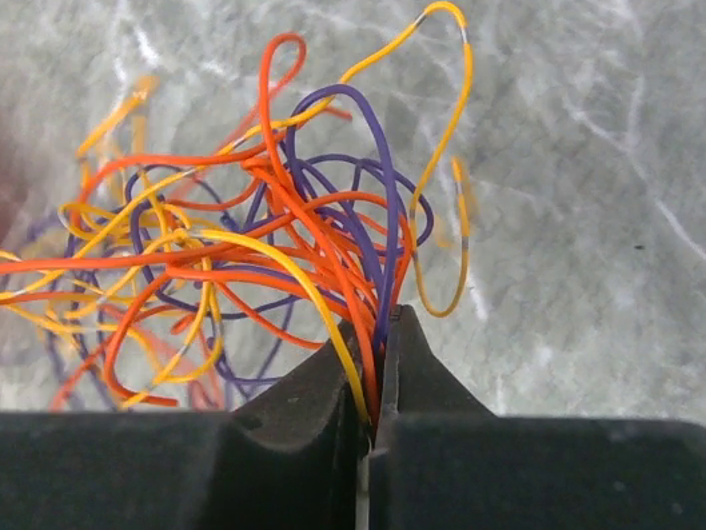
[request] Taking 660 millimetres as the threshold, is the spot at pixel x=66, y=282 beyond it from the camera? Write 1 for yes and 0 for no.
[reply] 0
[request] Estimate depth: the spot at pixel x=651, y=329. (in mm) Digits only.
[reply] 207
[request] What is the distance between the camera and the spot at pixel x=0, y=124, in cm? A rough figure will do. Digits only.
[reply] 28
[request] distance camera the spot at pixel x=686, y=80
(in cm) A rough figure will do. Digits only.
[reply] 20
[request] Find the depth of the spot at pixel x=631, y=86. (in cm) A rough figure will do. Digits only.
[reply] 21
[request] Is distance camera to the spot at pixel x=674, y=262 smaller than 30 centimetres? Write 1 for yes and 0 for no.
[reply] 1
